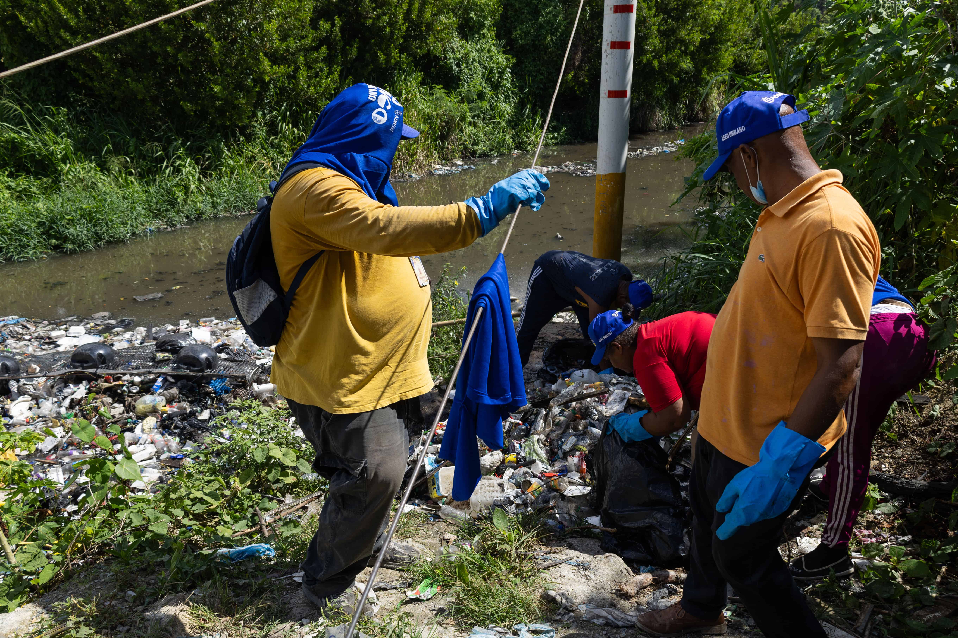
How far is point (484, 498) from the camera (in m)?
3.22
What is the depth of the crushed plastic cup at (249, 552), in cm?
281.1
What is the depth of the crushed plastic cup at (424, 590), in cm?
260.4
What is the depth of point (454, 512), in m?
3.16
